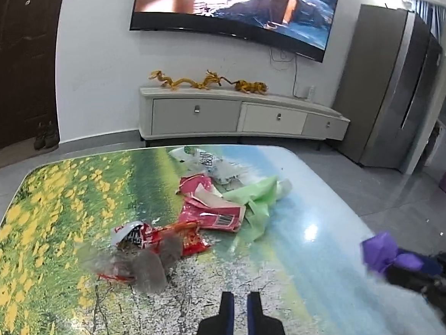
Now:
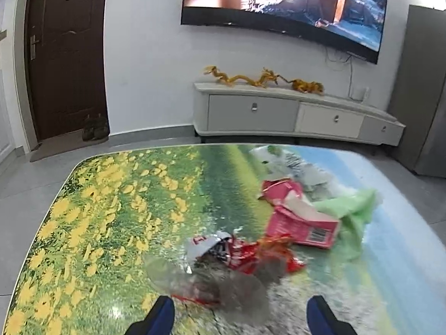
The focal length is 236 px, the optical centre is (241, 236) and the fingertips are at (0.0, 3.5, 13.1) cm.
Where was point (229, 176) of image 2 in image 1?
[154, 176]
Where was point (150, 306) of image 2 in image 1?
[83, 286]
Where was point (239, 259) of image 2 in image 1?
[150, 243]
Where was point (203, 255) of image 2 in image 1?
[122, 241]
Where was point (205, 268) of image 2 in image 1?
[124, 252]
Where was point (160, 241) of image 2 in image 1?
[93, 234]
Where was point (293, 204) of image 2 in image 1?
[202, 195]
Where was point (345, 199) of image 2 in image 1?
[250, 188]
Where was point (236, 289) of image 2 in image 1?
[144, 266]
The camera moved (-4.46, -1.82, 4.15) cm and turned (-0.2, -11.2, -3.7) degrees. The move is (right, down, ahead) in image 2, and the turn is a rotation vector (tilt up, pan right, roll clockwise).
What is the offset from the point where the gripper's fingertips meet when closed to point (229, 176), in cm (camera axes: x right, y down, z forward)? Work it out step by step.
In image 1: (154, 176)
Lens distortion: too large to triangulate
Depth by eye ≈ 32.4 cm
Right of the camera ≈ -1.7 cm
Down from the camera ≈ -8.4 cm
Offset = (right, down, depth) - fingertips = (-1.7, -8.4, 32.4) - (0.0, 3.5, 13.1) = (-1.7, -11.9, 19.3) cm
Between the fingers? no
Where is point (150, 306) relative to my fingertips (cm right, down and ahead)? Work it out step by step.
In image 1: (83, 286)
Lens distortion: large, but it mostly cancels out here
Corrected for the turn = (83, 286) rotated by (0.2, 11.2, 3.7) degrees = (140, 272)
Shift in y = 272 - 306 = -34 px
Pixels from centre = 272 - 236 = 36 px
Depth = (focal length · move down - pixels from centre · move ahead) / shift = (236 · (-1.82) - 36 · 4.15) / (-34) = (-429.52 - 149.4) / (-34) = -578.92 / (-34) = 17.0 cm
Right of the camera ≈ -7.1 cm
Down from the camera ≈ 5.5 cm
Offset = (right, down, depth) - fingertips = (-7.1, 5.5, 17.0) - (0.0, 3.5, 13.1) = (-7.1, 2.0, 3.9) cm
Between the fingers? no
